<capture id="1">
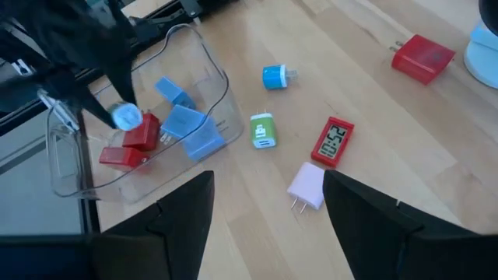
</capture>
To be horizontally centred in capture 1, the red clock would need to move left.
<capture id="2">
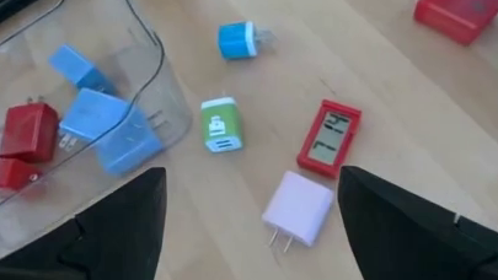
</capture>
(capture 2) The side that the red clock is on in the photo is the right.
